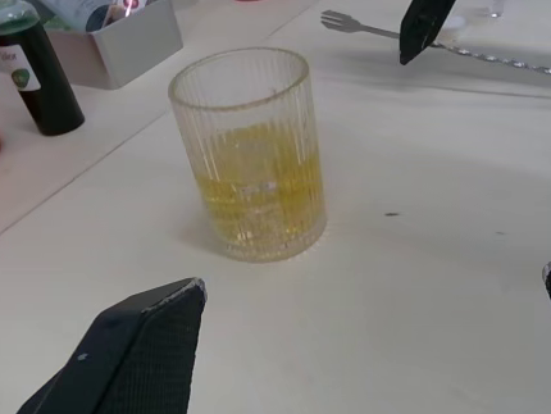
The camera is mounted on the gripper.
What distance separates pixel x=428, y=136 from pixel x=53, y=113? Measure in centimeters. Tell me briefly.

29.3 centimeters or so.

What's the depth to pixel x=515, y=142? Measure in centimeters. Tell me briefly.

It's roughly 32.5 centimeters from the lens.

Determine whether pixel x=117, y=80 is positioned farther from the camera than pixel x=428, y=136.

Yes.

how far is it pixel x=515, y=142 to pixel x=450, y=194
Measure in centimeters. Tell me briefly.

approx 7.1 centimeters

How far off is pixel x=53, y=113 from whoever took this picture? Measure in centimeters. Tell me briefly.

Around 42.3 centimeters.

